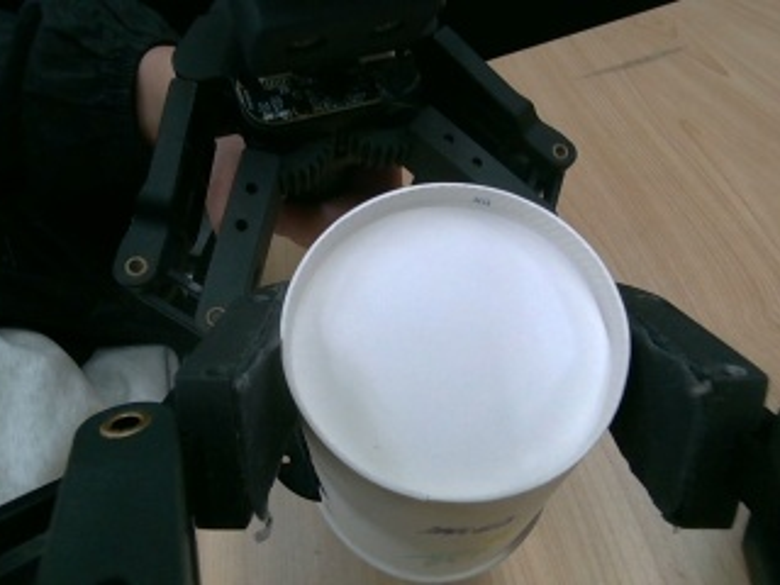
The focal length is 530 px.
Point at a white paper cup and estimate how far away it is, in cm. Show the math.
Position in the image: (454, 325)
Edge pixels: (299, 267), (569, 469)
Size in pixels = sqrt((569 - 299)^2 + (469 - 267)^2) = 337 px
Actual size: about 5.0 cm
Distance = focal length * actual size / size in pixels = 530 * 5.0 / 337 = 7.9 cm
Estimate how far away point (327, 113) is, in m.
0.14
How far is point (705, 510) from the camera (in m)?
0.07
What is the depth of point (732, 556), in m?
0.20
